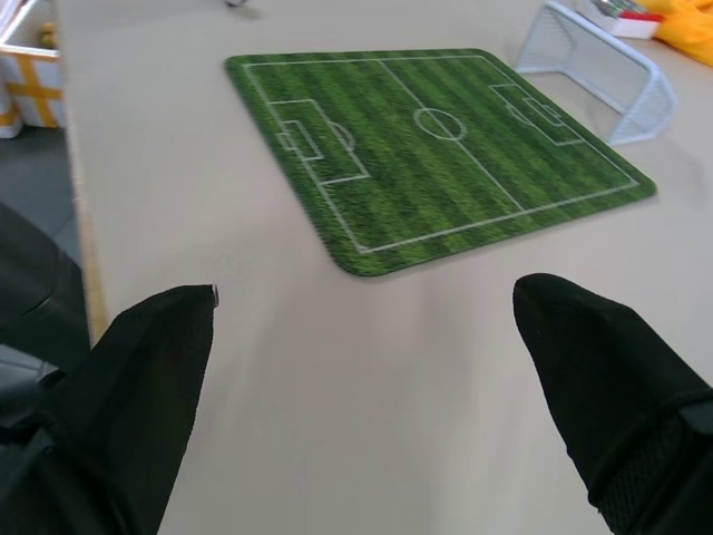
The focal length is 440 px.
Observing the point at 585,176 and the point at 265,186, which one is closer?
the point at 265,186

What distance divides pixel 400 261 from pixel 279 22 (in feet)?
0.856

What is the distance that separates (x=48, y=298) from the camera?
1.330ft

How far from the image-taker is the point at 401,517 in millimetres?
134

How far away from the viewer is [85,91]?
254mm

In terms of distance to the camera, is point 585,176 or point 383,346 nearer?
point 383,346

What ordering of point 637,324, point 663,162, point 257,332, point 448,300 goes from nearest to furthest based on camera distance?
point 637,324, point 257,332, point 448,300, point 663,162

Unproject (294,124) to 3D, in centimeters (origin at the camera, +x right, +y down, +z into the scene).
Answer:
(-3.3, -8.5, 26.5)

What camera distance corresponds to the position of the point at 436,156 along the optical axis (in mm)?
269

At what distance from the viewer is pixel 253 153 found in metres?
0.242

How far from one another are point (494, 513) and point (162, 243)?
0.163 metres

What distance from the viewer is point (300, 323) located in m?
0.175

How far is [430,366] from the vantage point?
6.75 inches

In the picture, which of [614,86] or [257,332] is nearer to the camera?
[257,332]

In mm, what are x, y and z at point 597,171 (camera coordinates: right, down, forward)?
(167, -63, 294)

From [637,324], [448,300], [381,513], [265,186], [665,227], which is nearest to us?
[637,324]

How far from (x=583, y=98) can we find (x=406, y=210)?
24.4 cm

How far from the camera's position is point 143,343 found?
6.9 cm

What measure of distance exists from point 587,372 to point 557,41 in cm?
38.8

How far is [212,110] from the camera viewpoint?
0.261 meters

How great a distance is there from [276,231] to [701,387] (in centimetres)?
17.0

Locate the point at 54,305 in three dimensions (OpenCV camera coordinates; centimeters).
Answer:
(-28.0, 3.9, 41.4)

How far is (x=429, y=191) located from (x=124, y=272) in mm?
158
